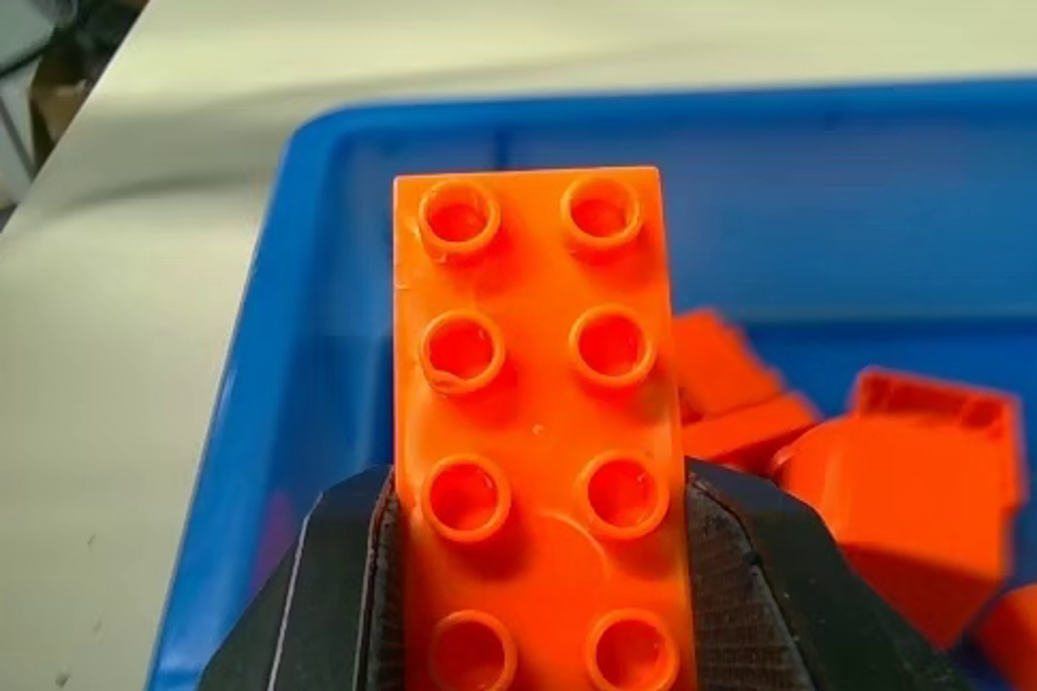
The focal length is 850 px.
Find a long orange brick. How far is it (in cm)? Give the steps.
Pixel: (537, 450)
Opposite edges: (395, 459), (683, 446)
Size in pixels = √((683 - 395)² + (459 - 446)²) = 288 px
Physical size ≈ 3.0 cm
Distance from the camera = focal length × physical size / size in pixels = 850 × 3.0 / 288 = 8.9 cm
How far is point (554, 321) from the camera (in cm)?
9.3
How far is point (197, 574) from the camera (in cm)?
11.7
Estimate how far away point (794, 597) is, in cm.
6.6
